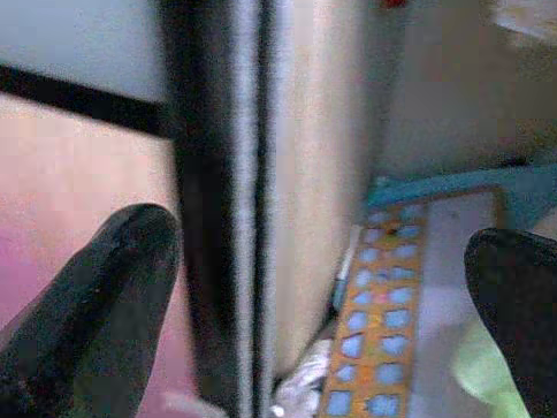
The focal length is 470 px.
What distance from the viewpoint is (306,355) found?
2.007 feet

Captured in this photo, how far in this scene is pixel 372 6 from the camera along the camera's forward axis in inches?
17.11

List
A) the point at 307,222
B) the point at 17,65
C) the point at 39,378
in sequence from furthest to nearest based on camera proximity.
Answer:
the point at 307,222
the point at 17,65
the point at 39,378

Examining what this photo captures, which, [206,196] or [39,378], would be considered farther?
[206,196]

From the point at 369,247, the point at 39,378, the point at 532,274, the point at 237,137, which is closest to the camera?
the point at 39,378

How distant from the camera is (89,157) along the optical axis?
0.296 meters

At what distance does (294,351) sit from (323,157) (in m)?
0.260

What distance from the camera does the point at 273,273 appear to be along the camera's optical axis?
362 millimetres

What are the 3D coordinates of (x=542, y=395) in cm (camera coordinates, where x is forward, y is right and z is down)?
(7.7, 4.5, 3.1)

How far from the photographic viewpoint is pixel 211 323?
342 mm

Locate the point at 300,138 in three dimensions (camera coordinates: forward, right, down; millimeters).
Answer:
(397, 19, -59)

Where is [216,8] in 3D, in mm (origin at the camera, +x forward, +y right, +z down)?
(209, -27, -89)

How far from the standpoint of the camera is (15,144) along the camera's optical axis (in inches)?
12.75

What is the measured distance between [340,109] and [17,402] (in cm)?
42.7

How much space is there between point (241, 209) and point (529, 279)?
8.49 inches

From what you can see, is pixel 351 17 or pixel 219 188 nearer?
pixel 219 188

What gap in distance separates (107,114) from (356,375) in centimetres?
42.6

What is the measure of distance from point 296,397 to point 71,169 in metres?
0.378

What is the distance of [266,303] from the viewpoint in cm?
37.6

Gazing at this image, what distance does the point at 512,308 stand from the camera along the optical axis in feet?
0.274

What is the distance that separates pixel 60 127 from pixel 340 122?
10.42 inches

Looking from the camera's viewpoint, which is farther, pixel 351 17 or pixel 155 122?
pixel 351 17

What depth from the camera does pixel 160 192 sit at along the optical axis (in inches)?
11.18
